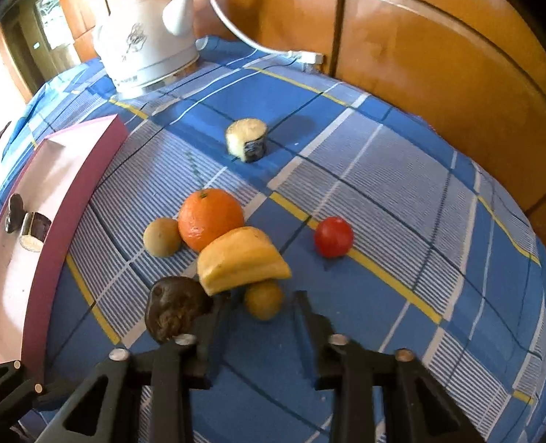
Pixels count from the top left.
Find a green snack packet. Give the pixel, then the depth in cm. No green snack packet in this image
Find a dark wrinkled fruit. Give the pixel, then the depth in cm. (176,312), 10.5 centimetres
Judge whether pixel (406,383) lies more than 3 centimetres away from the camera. Yep
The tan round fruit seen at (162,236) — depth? 12.8 centimetres
